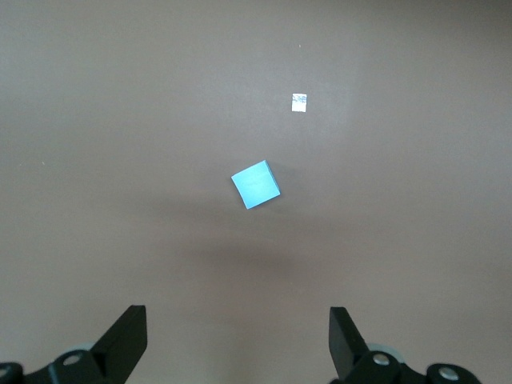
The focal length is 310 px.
Find the distance between the blue block and the camera. Roughly is fine.
20 inches.
Please tell me how far I should go up or down in the gripper's frame to center on the blue block. Roughly is fine.
2 inches up.
